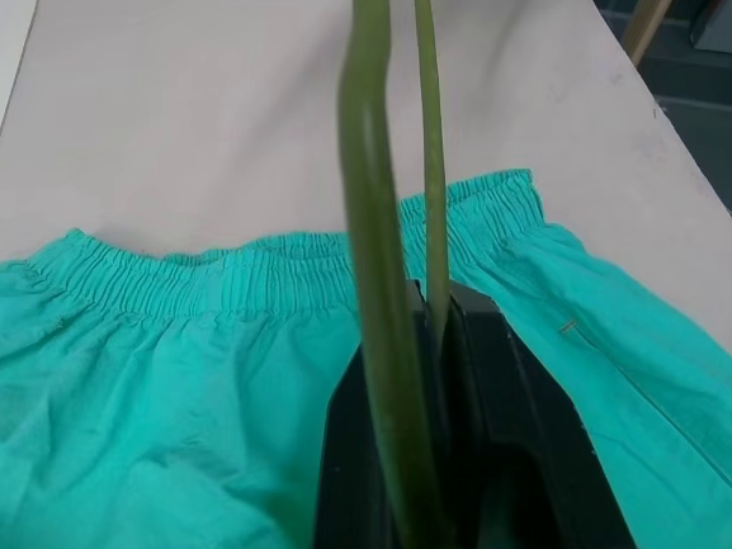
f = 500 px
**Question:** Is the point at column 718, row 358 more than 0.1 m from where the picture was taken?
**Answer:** Yes.

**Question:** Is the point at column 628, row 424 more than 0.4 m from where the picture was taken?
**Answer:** No.

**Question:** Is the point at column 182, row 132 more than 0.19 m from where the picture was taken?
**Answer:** Yes.

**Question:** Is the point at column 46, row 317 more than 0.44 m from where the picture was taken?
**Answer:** No.

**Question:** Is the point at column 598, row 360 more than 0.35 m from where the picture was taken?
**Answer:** No.

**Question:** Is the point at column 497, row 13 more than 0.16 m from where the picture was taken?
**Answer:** Yes.

